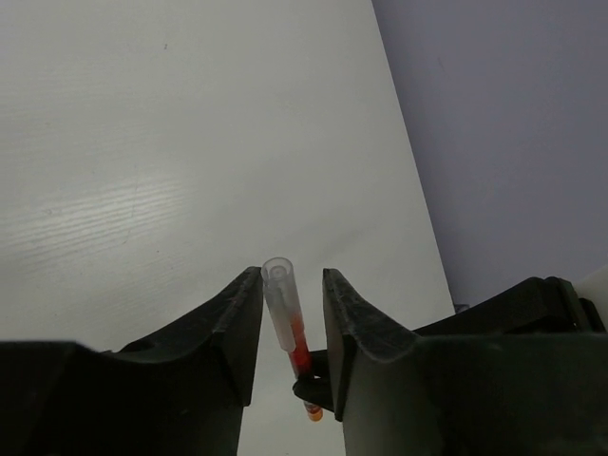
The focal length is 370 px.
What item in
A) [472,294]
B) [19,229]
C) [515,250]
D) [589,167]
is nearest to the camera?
[19,229]

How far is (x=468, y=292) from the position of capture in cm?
75.9

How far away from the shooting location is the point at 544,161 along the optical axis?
607 mm

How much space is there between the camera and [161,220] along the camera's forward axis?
324 millimetres

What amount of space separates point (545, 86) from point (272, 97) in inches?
17.37

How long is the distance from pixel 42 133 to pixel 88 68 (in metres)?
0.068

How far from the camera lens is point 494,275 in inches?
28.22

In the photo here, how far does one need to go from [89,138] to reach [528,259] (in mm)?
700

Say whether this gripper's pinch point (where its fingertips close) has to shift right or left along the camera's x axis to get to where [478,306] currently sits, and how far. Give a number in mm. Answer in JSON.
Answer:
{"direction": "right", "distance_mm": 84}

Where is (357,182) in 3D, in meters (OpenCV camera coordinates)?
(0.075, -0.074, 0.549)

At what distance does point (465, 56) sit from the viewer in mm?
630

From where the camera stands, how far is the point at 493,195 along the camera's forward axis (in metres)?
0.672

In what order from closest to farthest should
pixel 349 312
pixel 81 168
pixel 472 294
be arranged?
pixel 349 312, pixel 81 168, pixel 472 294

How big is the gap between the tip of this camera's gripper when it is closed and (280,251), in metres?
0.273

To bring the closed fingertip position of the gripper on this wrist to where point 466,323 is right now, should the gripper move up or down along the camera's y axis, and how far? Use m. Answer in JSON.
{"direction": "down", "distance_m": 0.025}

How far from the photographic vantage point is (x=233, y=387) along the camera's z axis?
86 millimetres

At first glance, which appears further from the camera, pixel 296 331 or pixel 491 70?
pixel 491 70

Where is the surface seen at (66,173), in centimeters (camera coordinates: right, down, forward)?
(-17.9, -4.5, 27.5)

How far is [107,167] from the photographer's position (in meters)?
0.296

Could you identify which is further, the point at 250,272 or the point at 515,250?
the point at 515,250

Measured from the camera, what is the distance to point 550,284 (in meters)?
0.155

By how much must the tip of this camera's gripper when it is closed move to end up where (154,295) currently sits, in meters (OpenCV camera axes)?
(-0.122, 0.036, 0.161)

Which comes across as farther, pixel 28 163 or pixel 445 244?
pixel 445 244

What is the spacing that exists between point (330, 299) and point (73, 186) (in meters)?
0.256

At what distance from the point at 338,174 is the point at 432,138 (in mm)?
288

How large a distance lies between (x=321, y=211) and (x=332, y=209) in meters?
0.024

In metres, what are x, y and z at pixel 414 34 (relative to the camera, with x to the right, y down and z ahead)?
(0.196, -0.360, 0.668)
